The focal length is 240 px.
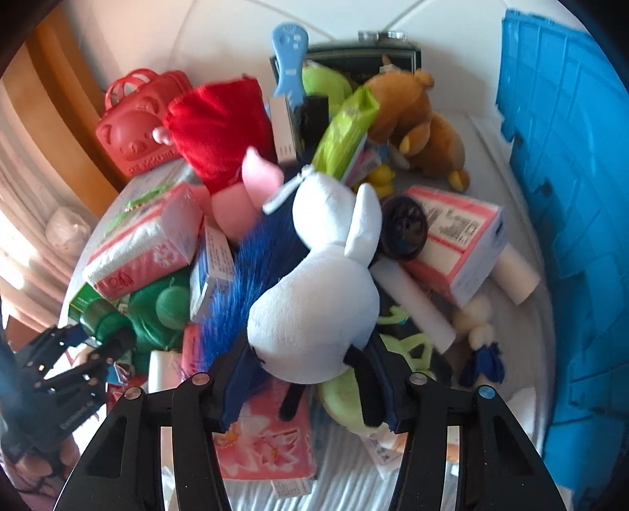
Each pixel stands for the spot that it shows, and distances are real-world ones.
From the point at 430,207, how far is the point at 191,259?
213mm

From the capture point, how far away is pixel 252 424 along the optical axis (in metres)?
0.123

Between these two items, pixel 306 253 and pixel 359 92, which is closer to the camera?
pixel 306 253

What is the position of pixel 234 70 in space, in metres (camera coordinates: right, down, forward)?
(-0.184, -0.483, 0.427)

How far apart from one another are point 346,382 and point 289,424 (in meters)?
0.046

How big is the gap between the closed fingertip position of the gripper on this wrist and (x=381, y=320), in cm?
5.2

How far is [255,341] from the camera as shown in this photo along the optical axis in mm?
94

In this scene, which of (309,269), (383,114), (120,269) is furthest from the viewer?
(383,114)

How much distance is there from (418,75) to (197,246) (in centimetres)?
30.2

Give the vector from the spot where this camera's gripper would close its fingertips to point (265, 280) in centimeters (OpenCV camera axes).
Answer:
(-2.7, -2.9, 0.9)

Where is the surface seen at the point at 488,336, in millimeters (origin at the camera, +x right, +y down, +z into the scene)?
(159, 61, 165)

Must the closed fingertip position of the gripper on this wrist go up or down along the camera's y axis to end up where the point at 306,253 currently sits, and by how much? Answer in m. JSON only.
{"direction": "up", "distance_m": 0.045}

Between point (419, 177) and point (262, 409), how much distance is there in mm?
343

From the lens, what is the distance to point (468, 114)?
1.341ft

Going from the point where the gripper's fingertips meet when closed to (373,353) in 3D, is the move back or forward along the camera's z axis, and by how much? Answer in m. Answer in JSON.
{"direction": "back", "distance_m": 0.039}

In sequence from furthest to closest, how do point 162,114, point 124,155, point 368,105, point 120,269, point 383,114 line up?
point 124,155 > point 162,114 > point 383,114 > point 368,105 > point 120,269

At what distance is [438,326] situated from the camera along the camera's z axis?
0.176 m

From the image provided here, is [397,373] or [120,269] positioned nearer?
[397,373]

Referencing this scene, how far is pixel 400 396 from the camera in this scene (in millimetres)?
68

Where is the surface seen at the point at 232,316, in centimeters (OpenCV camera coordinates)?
(-4.3, 2.7, 12.7)

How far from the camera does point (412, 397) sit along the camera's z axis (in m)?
0.067

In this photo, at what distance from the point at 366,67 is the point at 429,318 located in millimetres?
411

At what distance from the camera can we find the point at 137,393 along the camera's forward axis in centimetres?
6.1

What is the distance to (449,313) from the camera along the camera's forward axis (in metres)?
0.192

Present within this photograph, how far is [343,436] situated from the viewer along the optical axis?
0.602ft

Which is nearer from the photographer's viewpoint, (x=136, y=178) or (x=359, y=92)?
(x=359, y=92)

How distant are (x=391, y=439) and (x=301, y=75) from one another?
0.421 metres
